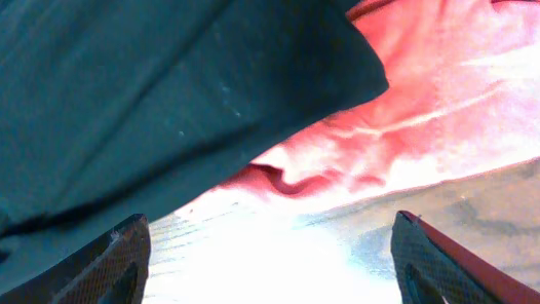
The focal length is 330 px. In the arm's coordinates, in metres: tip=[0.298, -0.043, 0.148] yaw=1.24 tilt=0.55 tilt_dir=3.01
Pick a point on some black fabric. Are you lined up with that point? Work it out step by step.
Black fabric: pixel (164, 48)
Where the gripper would land: (293, 188)
Error right in the picture: about -0.091 m
Error up in the picture: about 0.099 m
Picture right, in the arm's axes = (cos(yaw), sin(yaw)) = (cos(1.24), sin(1.24)) = (0.325, 0.946)
Picture up, in the arm's axes = (-sin(yaw), cos(yaw)) = (-0.946, 0.325)
Move = error right * picture right + error up * picture up = -0.091 * (0.325, 0.946) + 0.099 * (-0.946, 0.325) = (-0.123, -0.054) m
Goal = tip + move = (0.298, -0.043) + (-0.123, -0.054) = (0.175, -0.097) m
Distance to move = sqrt((-0.123)^2 + (-0.054)^2) = 0.134 m
Lined up (within 0.02 m)? 0.134 >= 0.02, so no
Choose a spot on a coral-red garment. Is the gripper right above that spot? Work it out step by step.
Coral-red garment: pixel (489, 105)
Where the gripper would land: (293, 188)
Error right in the picture: about 0.135 m
Error up in the picture: about 0.058 m
Picture right, in the arm's axes = (cos(yaw), sin(yaw)) = (cos(1.24), sin(1.24)) = (0.325, 0.946)
Picture up, in the arm's axes = (-sin(yaw), cos(yaw)) = (-0.946, 0.325)
Move = error right * picture right + error up * picture up = 0.135 * (0.325, 0.946) + 0.058 * (-0.946, 0.325) = (-0.011, 0.147) m
Goal = tip + move = (0.298, -0.043) + (-0.011, 0.147) = (0.287, 0.104) m
Distance to move = sqrt((-0.011)^2 + 0.147^2) = 0.147 m
Lined up (within 0.02 m)? 0.147 >= 0.02, so no
